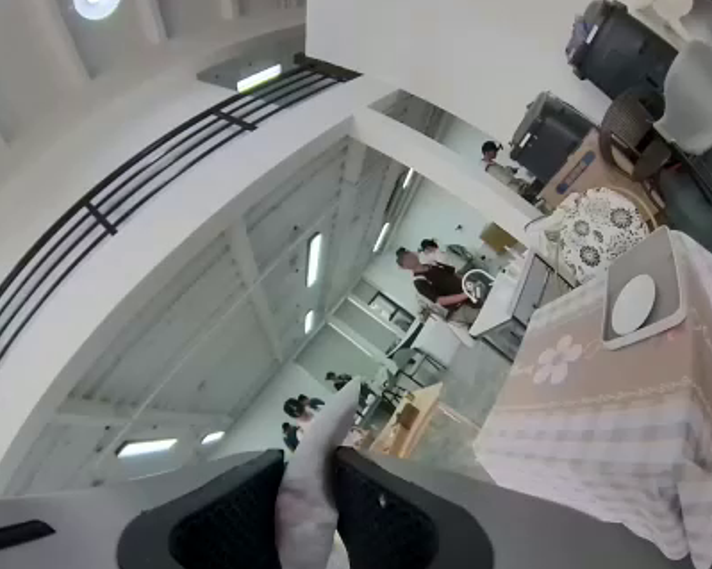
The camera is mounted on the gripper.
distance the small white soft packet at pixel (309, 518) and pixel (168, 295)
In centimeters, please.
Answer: 228.7 cm.
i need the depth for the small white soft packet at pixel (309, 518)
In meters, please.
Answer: 0.073 m.
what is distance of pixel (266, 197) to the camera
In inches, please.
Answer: 92.3 in.
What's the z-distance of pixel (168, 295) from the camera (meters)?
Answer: 1.825 m.
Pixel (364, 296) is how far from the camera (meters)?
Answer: 4.709 m.
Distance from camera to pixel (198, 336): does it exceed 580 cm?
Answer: Nope.
